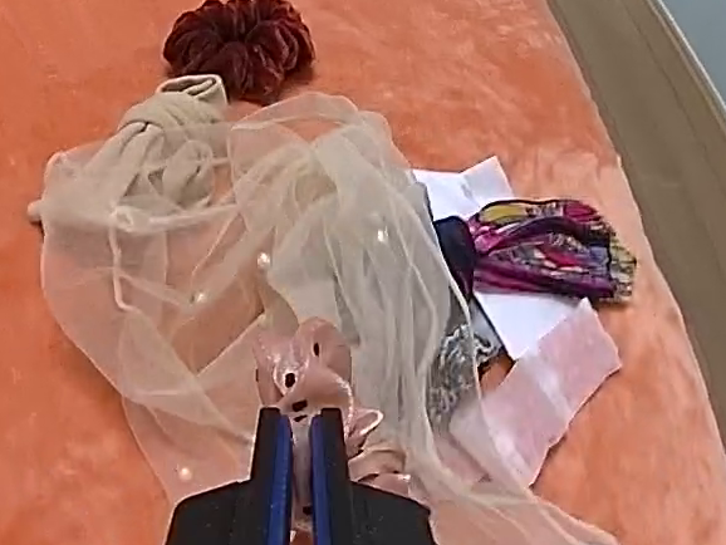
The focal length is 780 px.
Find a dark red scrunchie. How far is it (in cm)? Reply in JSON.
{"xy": [251, 38], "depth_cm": 42.0}
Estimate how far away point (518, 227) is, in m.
0.365
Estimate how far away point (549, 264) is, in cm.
37.5
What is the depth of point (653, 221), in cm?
122.4
